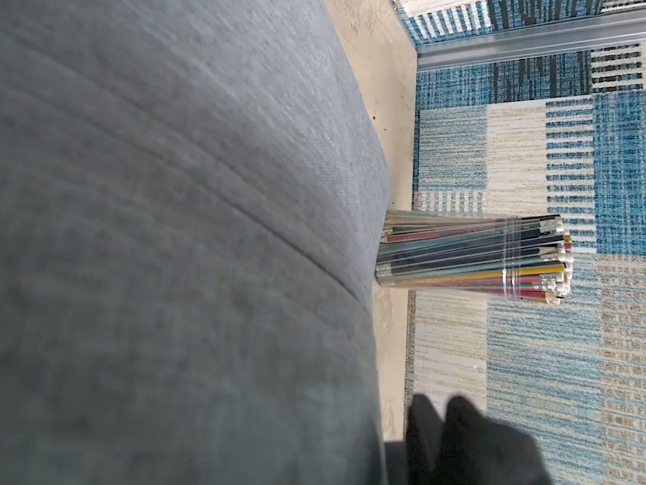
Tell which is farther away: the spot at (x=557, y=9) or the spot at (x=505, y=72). spot at (x=505, y=72)
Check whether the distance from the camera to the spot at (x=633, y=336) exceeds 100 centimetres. no
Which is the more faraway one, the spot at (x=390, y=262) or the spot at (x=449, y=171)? spot at (x=449, y=171)
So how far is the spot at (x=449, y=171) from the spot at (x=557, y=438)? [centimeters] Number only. 38.2
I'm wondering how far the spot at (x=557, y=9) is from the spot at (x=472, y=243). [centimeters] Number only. 36.5
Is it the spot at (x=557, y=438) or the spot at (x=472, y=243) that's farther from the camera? spot at (x=557, y=438)
